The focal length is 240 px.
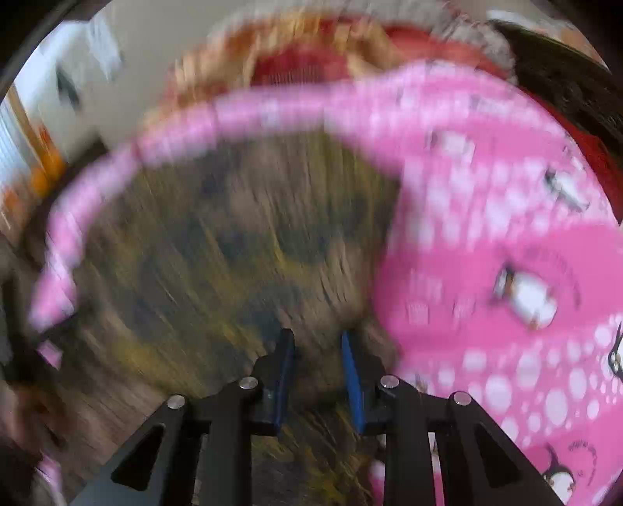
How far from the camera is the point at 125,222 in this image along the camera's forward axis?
0.15 metres

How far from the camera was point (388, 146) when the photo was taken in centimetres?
15.6

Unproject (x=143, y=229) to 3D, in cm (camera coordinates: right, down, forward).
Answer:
(-13.0, -3.5, 14.9)

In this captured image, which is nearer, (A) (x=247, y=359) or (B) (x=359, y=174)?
(A) (x=247, y=359)

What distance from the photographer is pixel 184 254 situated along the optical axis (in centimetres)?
13.6

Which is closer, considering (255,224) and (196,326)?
(196,326)

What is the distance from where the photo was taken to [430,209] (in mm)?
134

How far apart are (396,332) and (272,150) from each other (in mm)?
148

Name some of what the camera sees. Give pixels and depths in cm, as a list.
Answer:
- garment (234, 241): 13.8 cm
- blanket (506, 218): 11.4 cm

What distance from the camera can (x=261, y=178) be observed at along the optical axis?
153 millimetres

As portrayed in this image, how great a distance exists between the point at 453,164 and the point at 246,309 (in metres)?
0.16

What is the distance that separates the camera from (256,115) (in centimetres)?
23.9

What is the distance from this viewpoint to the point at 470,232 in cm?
12.3

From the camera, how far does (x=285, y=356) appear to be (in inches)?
3.66

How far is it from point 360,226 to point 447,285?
6.0 cm

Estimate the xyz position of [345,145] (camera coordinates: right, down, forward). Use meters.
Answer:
(0.022, -0.089, 0.148)

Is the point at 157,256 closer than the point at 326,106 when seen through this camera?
Yes

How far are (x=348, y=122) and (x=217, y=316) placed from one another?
0.640ft
